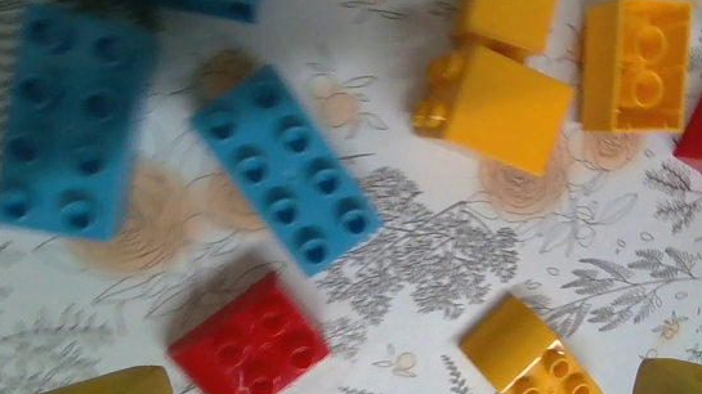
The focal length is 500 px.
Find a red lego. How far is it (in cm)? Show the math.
Pixel: (258, 343)
Edge pixels: (200, 387), (300, 311)
Size in pixels = √((300 − 200)² + (387 − 311)²) = 126 px
Real size ≈ 4.2 cm
Depth = focal length × real size / size in pixels = 500 × 4.2 / 126 = 16.7 cm
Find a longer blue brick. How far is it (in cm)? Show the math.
Pixel: (258, 130)
Edge pixels: (230, 92), (345, 252)
Size in pixels = √((345 − 230)² + (252 − 92)²) = 197 px
Real size ≈ 6.2 cm
Depth = focal length × real size / size in pixels = 500 × 6.2 / 197 = 15.7 cm
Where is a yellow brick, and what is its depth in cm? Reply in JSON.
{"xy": [513, 348], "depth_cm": 19.6}
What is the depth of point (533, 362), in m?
0.194
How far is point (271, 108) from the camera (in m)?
0.151
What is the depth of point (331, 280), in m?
0.188
